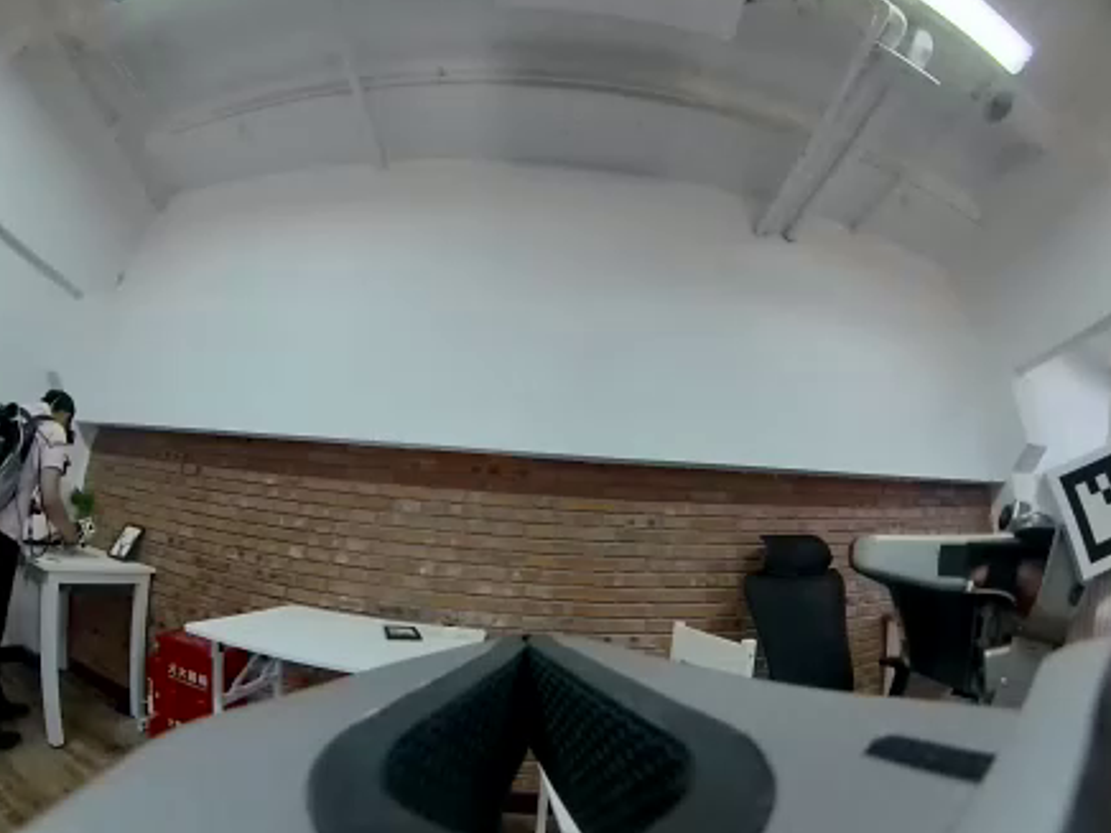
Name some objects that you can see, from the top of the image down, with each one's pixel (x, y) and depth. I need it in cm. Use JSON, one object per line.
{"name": "black office chair", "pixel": [796, 605], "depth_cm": 119.6}
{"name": "small white side table", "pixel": [276, 635], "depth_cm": 91.7}
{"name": "white folding chair", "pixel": [689, 645], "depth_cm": 100.4}

